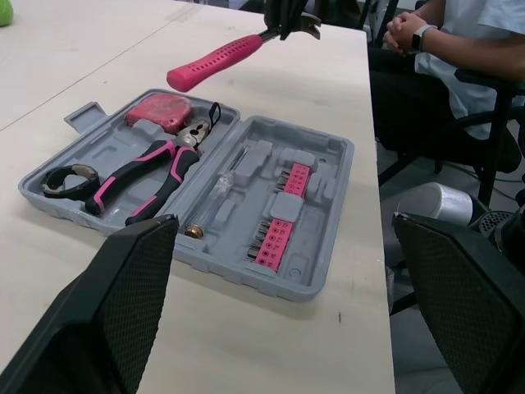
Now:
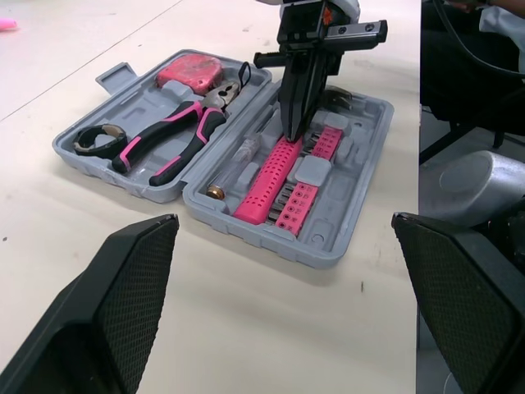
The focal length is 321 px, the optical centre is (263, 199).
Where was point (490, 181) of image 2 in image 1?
[440, 211]
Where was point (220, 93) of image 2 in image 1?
[191, 131]
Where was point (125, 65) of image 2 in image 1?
[95, 104]
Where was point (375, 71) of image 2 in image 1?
[333, 110]
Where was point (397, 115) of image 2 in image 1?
[356, 151]
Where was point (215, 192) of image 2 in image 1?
[194, 231]
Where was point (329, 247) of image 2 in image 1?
[307, 281]
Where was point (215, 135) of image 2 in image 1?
[189, 174]
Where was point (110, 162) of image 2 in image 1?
[83, 203]
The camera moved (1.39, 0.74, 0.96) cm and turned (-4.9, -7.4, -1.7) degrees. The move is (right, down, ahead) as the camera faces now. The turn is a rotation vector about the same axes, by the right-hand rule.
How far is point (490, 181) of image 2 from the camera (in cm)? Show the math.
Match in image 1: (440, 211)
Lens distortion: small
Without the rotation = (440, 211) rotated by (4.9, 7.4, 1.7) degrees = (498, 190)
Shift in y = 190 − 181 = 9 px, too small to triangulate
Depth ≈ 33.6 cm
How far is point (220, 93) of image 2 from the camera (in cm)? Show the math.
Match in image 1: (191, 131)
Lens distortion: small
Without the rotation = (191, 131) rotated by (4.9, 7.4, 1.7) degrees = (235, 102)
Shift in x = 235 − 220 = 15 px
Pixels from centre = 235 − 263 = -28 px
Depth = (focal length × move right − pixels from centre × move ahead) ÷ shift = (321 × 1.39 − (-28) × 0.96) ÷ 15 = (446.19 − (-26.88)) ÷ 15 = 473.07 ÷ 15 = 31.5 cm
